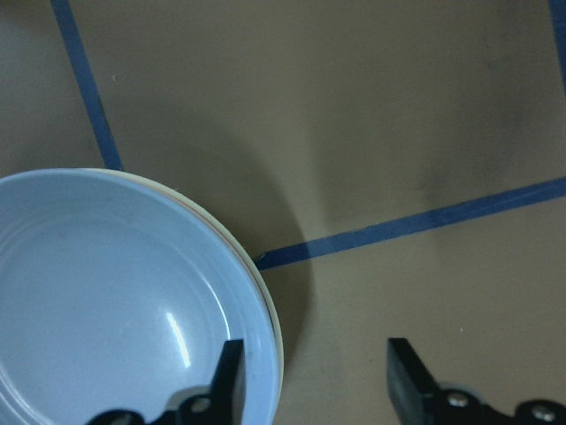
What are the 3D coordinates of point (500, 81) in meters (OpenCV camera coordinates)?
(0.107, -0.065, 0.203)

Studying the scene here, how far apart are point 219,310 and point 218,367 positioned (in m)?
0.102

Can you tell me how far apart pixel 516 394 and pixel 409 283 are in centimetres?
8.8

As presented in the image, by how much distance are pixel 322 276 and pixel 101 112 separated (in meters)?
0.154

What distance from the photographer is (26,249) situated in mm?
236

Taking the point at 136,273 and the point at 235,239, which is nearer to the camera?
the point at 235,239

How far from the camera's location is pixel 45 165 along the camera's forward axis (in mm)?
240

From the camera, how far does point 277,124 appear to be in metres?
0.220

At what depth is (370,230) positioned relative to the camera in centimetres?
22.4

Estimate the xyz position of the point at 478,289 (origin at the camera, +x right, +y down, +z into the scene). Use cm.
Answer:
(10.5, 4.2, 22.2)

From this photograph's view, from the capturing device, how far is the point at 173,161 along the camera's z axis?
230mm

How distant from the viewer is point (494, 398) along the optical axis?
0.759ft

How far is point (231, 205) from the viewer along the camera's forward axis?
23.0 cm

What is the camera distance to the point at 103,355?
0.248 metres

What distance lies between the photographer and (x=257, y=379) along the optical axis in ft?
0.732

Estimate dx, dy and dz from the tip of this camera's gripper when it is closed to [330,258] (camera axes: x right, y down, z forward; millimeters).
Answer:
(13, -32, 68)

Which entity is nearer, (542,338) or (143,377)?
(542,338)

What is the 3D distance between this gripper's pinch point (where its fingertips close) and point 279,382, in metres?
0.071

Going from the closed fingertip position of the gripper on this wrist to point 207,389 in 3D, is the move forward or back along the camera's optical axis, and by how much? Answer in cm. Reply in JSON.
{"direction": "back", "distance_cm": 3.9}

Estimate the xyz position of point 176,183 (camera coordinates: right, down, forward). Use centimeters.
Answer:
(-6.1, -1.6, 23.2)

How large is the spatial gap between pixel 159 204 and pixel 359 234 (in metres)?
0.107

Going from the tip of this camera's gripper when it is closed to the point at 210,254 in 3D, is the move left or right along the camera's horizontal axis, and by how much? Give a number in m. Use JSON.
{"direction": "left", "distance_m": 0.051}

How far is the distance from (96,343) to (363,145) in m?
0.194

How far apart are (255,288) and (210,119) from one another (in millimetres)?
94
